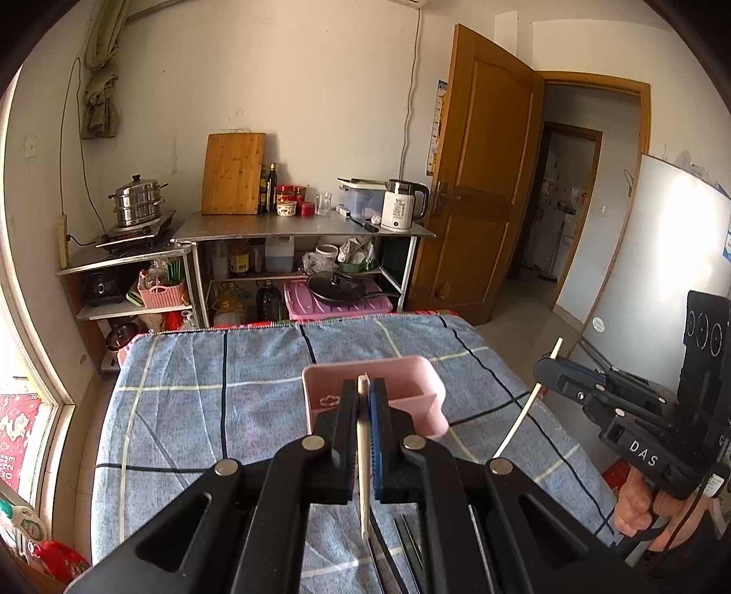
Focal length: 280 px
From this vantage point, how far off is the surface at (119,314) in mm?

Around 928 mm.

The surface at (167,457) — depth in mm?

Around 279 mm.

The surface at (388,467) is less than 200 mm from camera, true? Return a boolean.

True

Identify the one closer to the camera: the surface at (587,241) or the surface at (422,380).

The surface at (422,380).

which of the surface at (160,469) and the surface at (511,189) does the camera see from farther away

The surface at (511,189).

